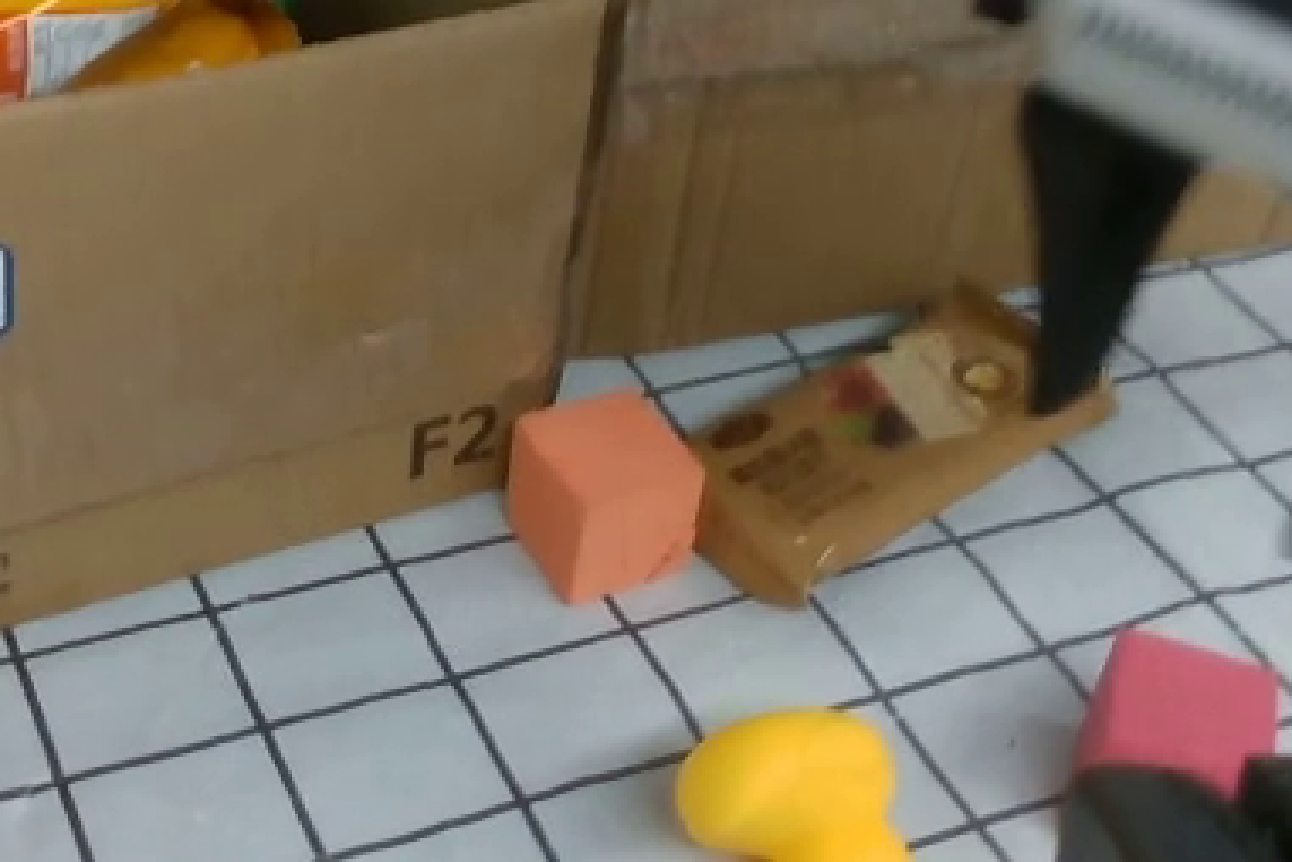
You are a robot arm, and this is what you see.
Let's figure out how wide the orange cube is. Measure in cm.
5.0 centimeters
Kindly provide the distance between the orange cube seen at (605,493) and the brown snack bar seen at (886,442). Measure in cm.
9.3 centimeters
Camera-to-brown snack bar range, in cm?
55.1 centimeters
What is the depth value of the orange cube, in cm?
50.6 centimeters
